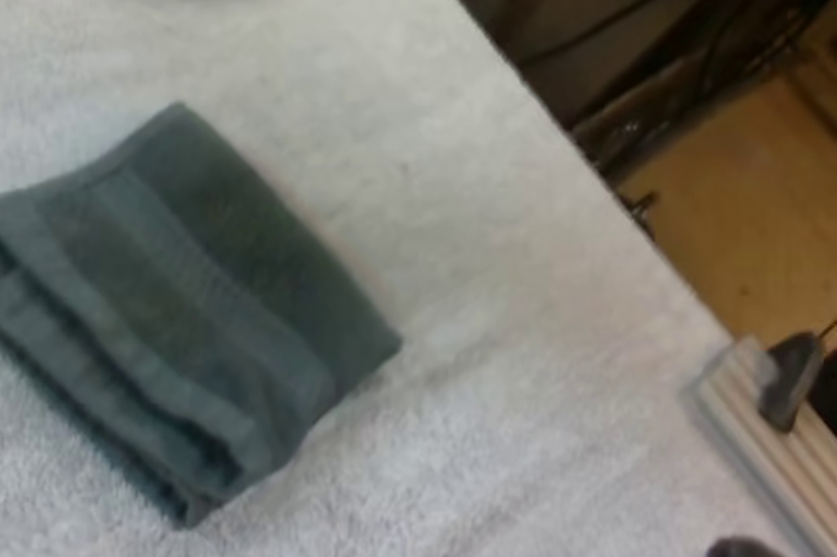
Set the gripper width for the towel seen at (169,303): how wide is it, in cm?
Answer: 15.6 cm
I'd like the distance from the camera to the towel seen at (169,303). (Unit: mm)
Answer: 432 mm
